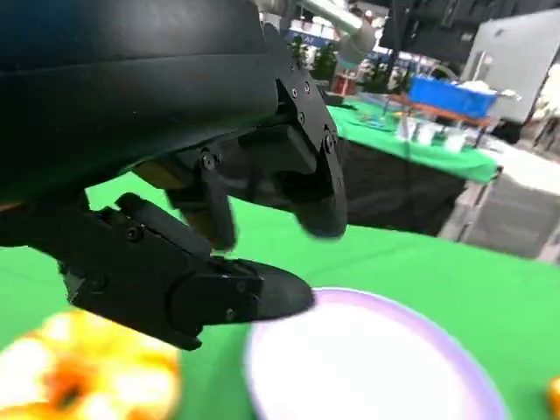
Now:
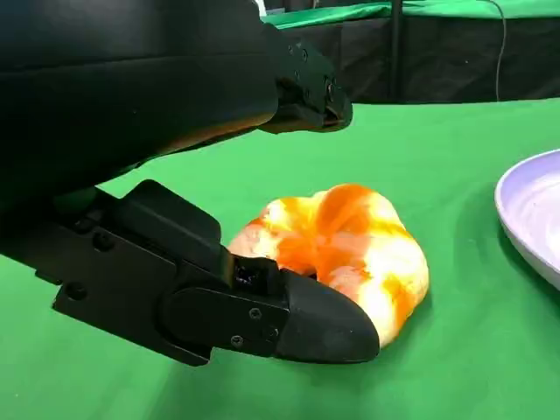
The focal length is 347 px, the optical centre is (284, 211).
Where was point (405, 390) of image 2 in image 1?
out of view
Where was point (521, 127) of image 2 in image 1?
[316, 248]
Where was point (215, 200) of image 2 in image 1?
[20, 277]
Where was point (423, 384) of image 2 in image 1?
out of view
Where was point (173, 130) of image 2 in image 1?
on the gripper
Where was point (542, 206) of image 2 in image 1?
[292, 332]
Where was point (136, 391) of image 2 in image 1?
out of view
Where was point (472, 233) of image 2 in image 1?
[234, 351]
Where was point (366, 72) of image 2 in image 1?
[234, 145]
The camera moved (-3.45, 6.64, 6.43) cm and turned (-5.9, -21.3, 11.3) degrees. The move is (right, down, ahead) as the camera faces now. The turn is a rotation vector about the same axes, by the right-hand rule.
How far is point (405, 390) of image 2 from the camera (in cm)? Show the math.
Same point in image 1: out of view, so can't triangulate
Depth by eye ≈ 13.8 cm
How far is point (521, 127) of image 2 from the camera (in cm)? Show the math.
Same point in image 1: (316, 248)
Lens distortion: small
With the camera's turn undone = (316, 248) rotated by (5.9, 21.3, -11.3) degrees = (460, 193)
Parallax in y = 193 - 127 = 66 px
Pixels from centre = 193 - 211 = -18 px
Depth = (focal length * move down - pixels from centre * move ahead) / parallax = (347 * 6.64 - (-18) * 6.43) / 66 = (2304.08 - (-115.74)) / 66 = 2419.82 / 66 = 36.7 cm
